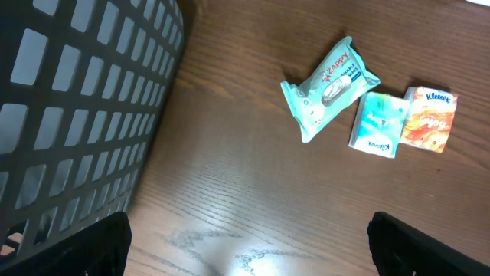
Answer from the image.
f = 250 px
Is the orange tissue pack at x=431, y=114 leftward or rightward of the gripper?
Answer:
right
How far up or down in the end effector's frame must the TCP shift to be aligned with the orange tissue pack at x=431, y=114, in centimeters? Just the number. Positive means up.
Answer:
-3.2
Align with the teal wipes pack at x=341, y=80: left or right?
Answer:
right
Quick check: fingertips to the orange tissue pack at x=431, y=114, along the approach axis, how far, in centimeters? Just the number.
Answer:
20.9
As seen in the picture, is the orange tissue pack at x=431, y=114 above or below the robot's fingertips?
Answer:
above
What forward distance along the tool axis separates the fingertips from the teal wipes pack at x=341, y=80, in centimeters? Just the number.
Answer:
22.6
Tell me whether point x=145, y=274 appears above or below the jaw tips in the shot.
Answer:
below
